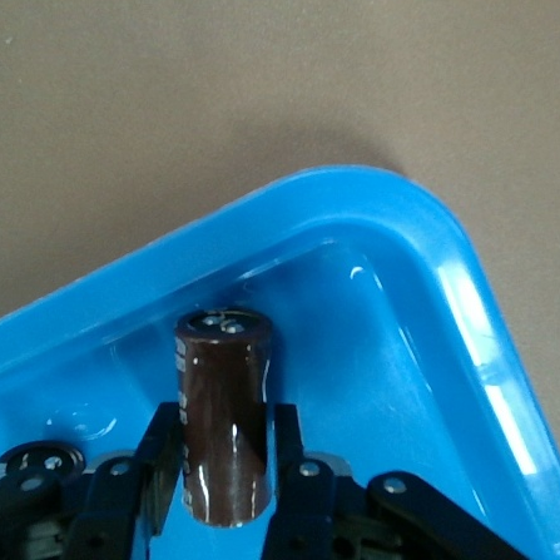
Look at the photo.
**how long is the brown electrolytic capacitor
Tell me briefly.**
Somewhere around 6.3 cm.

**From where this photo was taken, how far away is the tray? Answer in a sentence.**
The tray sits about 12.1 cm away.

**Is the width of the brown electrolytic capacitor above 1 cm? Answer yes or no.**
yes

